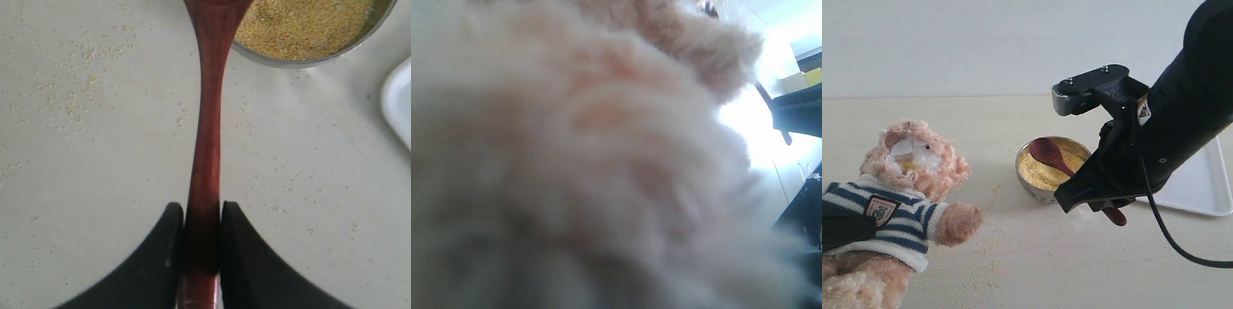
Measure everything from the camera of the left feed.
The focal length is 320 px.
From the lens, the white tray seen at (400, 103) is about 26.8cm away.
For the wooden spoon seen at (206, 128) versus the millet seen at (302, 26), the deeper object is the millet.
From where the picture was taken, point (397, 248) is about 27.5cm away.
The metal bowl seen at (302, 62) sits 21.4cm from the camera.
